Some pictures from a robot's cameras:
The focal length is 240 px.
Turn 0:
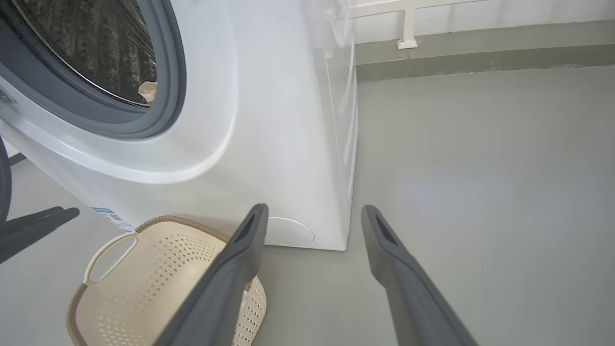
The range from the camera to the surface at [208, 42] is 22 cm.
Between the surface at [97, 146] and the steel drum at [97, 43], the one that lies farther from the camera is the steel drum at [97, 43].
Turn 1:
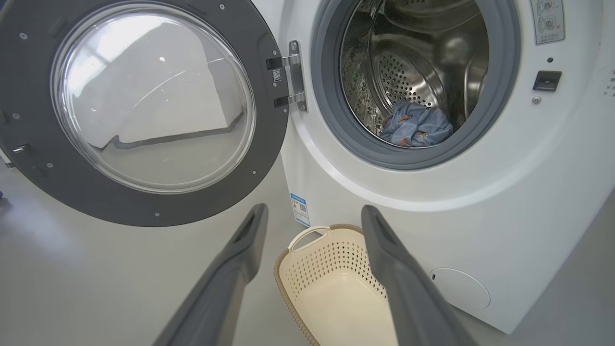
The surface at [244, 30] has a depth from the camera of 40 cm.
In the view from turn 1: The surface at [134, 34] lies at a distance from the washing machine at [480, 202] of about 56 cm.
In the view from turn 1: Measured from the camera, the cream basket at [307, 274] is 56 cm away.
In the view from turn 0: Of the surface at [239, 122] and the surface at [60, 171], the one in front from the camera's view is the surface at [239, 122].
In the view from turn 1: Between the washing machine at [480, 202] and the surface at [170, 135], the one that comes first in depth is the washing machine at [480, 202].
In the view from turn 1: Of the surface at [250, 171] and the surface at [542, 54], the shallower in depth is the surface at [542, 54].
